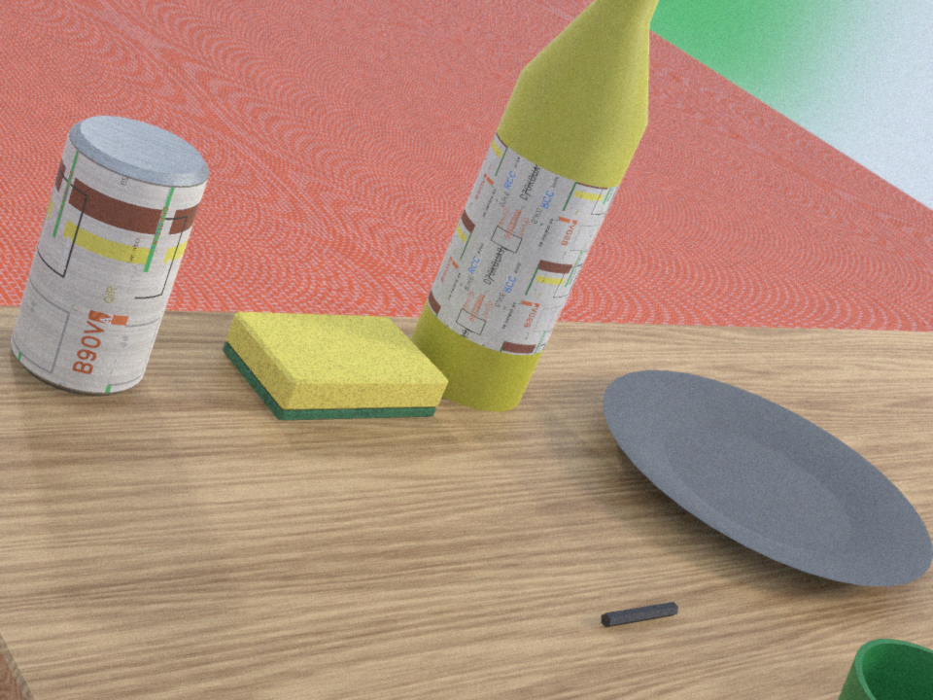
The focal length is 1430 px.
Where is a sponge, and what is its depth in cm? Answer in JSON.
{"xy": [332, 367], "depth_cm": 75.7}
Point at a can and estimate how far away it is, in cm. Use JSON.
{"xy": [108, 255], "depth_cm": 65.2}
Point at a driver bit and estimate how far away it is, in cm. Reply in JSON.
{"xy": [639, 614], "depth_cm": 69.7}
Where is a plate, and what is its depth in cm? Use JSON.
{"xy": [768, 477], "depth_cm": 89.7}
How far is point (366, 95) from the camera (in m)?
4.076
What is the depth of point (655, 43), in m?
6.484
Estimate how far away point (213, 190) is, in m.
3.051
